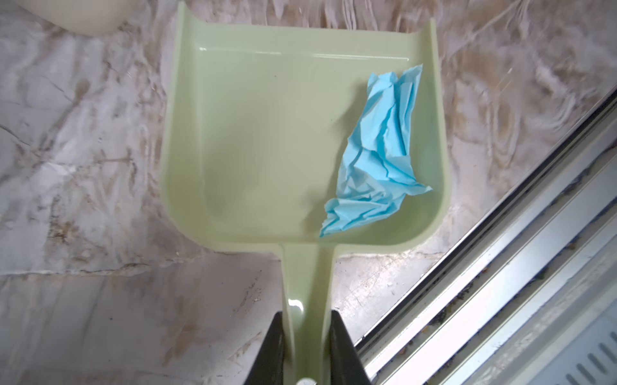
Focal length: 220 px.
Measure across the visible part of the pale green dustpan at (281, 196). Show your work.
Real size ~ 11.4 cm
Endpoints: (161, 187), (447, 209)
Size in the image = sqrt((447 - 161)**2 + (209 - 187)**2) = 287 px
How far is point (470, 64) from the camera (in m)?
0.184
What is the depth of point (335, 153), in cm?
11.5
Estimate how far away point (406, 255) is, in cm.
18.0
